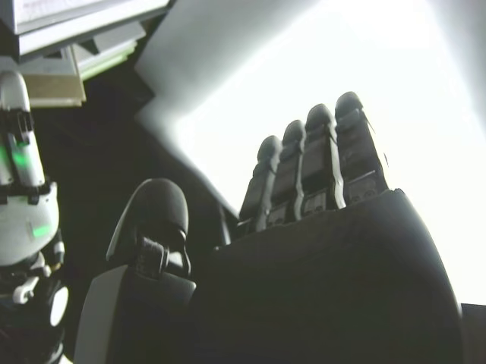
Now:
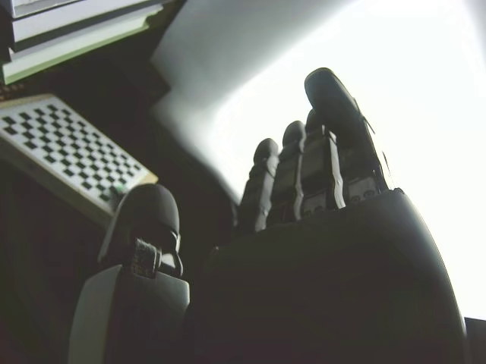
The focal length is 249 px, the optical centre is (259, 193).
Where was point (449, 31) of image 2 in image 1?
[407, 36]
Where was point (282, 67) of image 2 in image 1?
[261, 72]
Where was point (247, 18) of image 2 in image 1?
[227, 27]
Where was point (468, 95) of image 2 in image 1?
[428, 92]
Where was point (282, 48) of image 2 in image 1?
[260, 54]
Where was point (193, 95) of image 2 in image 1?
[177, 100]
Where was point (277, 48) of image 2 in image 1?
[256, 55]
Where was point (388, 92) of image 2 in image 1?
[358, 93]
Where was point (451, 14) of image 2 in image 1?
[407, 22]
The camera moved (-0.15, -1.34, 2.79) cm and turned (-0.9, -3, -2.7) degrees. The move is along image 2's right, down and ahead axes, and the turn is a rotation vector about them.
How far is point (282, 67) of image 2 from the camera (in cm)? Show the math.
In image 1: (261, 72)
Lens distortion: small
Without the rotation = (261, 72) rotated by (0.9, 3, 2.7) degrees = (280, 67)
Shift in x = 280 − 282 = -2 px, too small to triangulate
Estimated depth ≈ 43.7 cm
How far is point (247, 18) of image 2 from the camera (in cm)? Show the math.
In image 1: (227, 27)
Lens distortion: small
Without the rotation = (227, 27) rotated by (0.9, 3, 2.7) degrees = (248, 21)
Shift in y = 21 − 18 = 3 px, too small to triangulate
Estimated depth ≈ 40.6 cm
